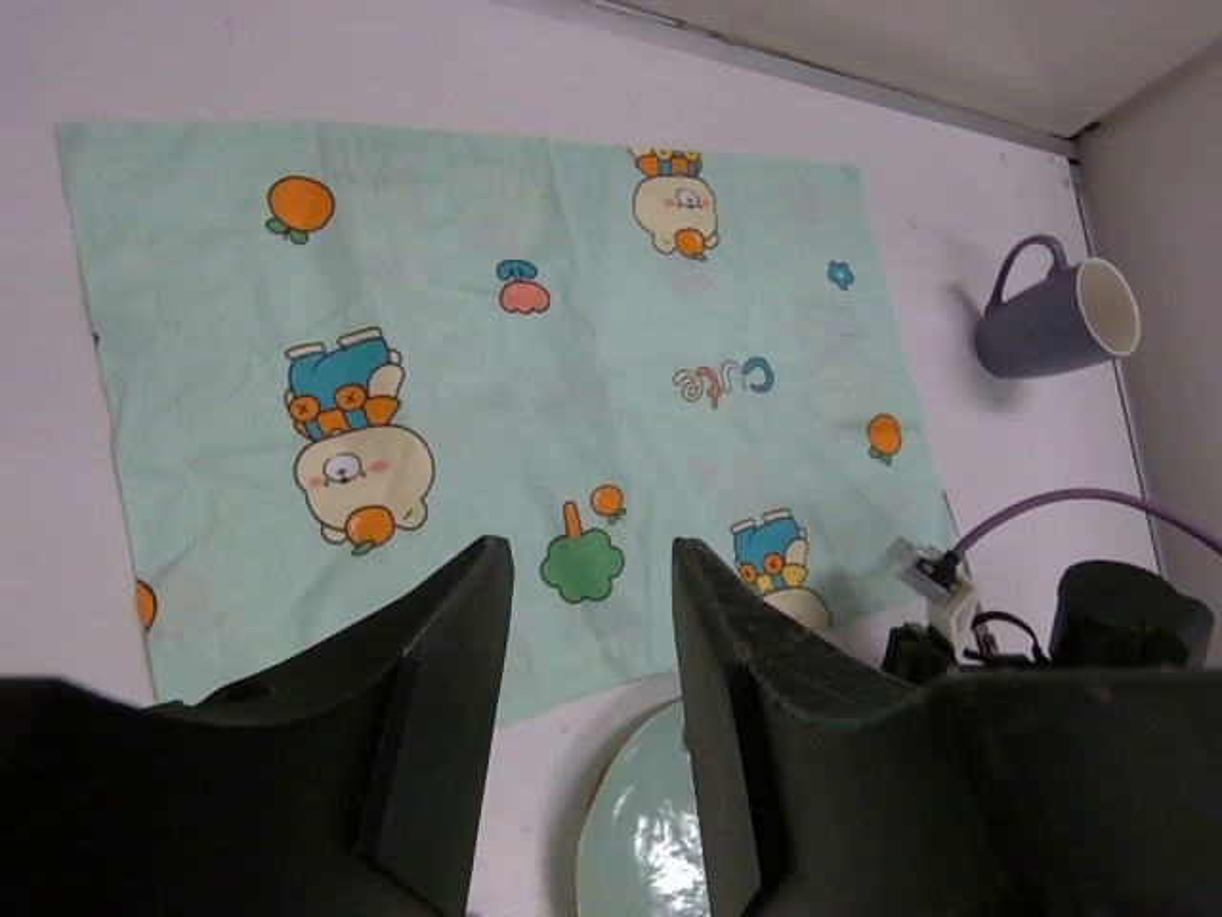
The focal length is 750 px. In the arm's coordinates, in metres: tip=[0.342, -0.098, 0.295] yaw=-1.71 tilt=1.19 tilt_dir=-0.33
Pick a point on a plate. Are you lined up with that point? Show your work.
Plate: at (640, 841)
Where the gripper would land, going straight down: (374, 623)
Gap right in the image ≈ 0.161 m
Gap up in the image ≈ -0.123 m
Image right, in the arm's axes = (cos(yaw), sin(yaw)) = (cos(-1.71), sin(-1.71)) = (-0.139, -0.990)
Image up, in the arm's axes = (-sin(yaw), cos(yaw)) = (0.990, -0.139)
Move = gap right × image right + gap up × image up = 0.161 × (-0.139, -0.990) + (-0.123) × (0.990, -0.139) = (-0.144, -0.142) m
Goal = tip + move = (0.342, -0.098) + (-0.144, -0.142) = (0.198, -0.240) m
Distance to move = √((-0.144)² + (-0.142)²) = 0.202 m
Lined up (within 0.02 m)? 0.202 ≥ 0.02, so no
